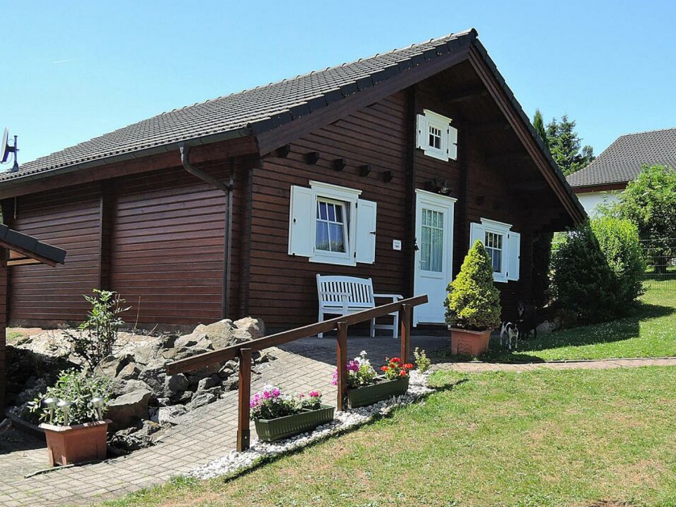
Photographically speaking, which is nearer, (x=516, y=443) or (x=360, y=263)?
(x=516, y=443)

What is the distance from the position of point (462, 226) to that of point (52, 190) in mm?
8312

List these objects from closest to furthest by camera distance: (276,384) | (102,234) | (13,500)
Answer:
(13,500)
(276,384)
(102,234)

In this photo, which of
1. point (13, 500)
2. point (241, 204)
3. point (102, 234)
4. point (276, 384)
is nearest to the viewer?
point (13, 500)

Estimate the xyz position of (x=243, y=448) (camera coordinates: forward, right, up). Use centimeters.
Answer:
(537, -81, -168)

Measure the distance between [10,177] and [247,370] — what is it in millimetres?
9888

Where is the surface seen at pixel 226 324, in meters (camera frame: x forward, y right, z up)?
(8.05, -1.43, -0.91)

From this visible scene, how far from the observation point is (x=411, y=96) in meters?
12.0

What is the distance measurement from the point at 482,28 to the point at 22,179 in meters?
9.14

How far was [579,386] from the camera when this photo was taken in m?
6.81

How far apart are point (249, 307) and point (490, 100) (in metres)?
6.83

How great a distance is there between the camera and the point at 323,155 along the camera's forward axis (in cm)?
1030

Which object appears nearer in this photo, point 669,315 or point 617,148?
point 669,315

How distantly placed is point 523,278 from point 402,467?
453 inches

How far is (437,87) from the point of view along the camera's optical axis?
12.6m

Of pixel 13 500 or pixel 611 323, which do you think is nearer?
pixel 13 500

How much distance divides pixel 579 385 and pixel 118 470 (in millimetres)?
4827

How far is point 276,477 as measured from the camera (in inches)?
187

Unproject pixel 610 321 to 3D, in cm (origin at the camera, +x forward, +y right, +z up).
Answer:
(1299, 582, -145)

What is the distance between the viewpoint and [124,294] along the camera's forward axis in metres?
10.9

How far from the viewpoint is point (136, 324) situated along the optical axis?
10.6m

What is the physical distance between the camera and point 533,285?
16263 mm

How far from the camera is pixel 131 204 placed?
10913mm
